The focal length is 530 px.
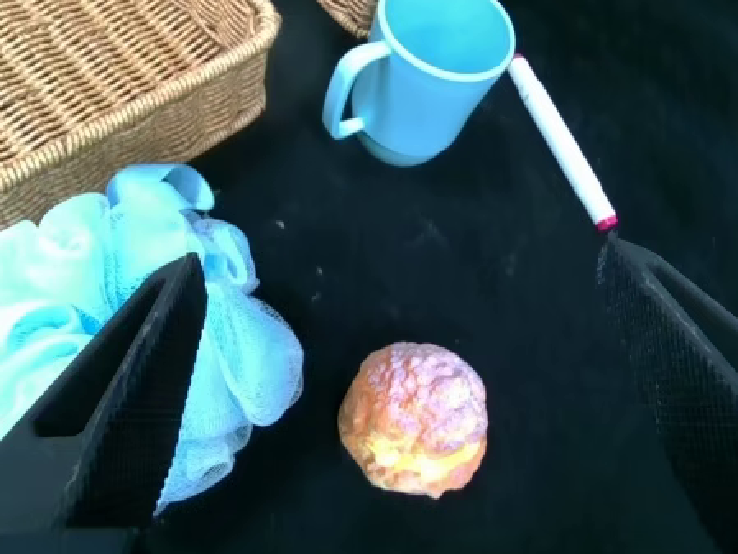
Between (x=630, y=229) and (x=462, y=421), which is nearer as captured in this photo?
(x=462, y=421)

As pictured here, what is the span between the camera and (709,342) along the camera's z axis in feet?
0.289

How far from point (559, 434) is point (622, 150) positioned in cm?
23.8

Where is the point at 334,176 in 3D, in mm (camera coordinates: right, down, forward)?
(-22, -64, 341)

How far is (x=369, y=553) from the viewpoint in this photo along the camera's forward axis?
26.3 centimetres

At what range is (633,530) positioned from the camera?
0.982ft

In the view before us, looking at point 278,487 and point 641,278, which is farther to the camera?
point 278,487

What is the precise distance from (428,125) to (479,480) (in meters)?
0.202

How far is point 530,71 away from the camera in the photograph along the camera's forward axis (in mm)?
399

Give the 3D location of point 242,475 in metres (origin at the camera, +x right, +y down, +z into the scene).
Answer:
(-0.063, 0.099, 0.263)

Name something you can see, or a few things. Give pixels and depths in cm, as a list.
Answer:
- cream puff [413, 418]: 24.4 cm

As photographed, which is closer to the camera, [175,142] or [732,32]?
[175,142]

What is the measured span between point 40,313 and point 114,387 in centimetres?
11.1

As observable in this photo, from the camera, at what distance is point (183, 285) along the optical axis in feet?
0.352

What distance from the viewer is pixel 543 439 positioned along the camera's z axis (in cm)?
30.7

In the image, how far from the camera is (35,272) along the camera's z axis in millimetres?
177

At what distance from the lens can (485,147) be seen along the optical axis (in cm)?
38.3

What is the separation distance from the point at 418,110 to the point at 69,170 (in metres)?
0.182
